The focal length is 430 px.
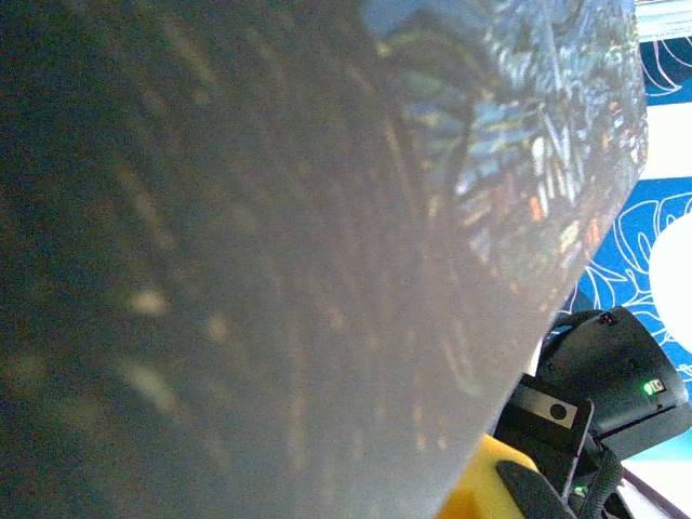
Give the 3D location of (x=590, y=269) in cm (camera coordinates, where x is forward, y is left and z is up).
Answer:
(64.2, -37.1, -1.9)

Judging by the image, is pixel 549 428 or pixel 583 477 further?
pixel 583 477

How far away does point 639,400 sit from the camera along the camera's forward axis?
212 millimetres

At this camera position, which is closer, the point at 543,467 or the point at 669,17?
the point at 543,467

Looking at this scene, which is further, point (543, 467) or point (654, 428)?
point (654, 428)

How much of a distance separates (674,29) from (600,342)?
66.1 centimetres

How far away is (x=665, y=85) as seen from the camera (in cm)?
63.9

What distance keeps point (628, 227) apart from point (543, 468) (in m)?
0.61

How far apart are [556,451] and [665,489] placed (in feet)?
2.15

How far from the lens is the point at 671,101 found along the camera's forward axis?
2.089ft

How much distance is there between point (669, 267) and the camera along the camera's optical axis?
0.63 m

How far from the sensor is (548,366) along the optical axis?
0.759ft

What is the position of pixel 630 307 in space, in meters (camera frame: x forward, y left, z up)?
(0.631, -0.425, -0.076)

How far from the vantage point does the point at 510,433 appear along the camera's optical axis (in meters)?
0.17

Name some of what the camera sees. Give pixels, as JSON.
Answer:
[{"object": "tin", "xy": [324, 238]}]

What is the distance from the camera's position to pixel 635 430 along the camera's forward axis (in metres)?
0.22

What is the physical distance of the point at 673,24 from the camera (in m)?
0.62

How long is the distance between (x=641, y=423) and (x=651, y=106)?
0.61 metres
